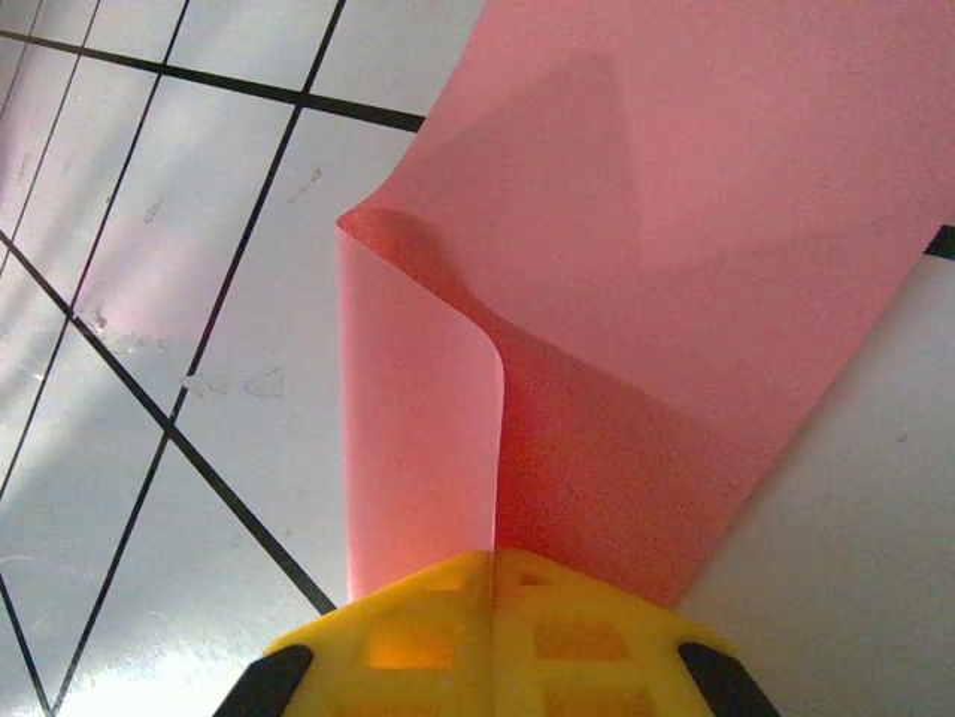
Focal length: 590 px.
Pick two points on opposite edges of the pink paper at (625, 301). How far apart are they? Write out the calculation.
Actual span ≈ 9.9 cm
Edge pixels: (343, 301), (887, 301)
Apparent span = 887 - 343 = 544 px
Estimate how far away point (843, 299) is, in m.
0.076
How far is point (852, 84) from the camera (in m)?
0.080
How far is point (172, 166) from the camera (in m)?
0.200
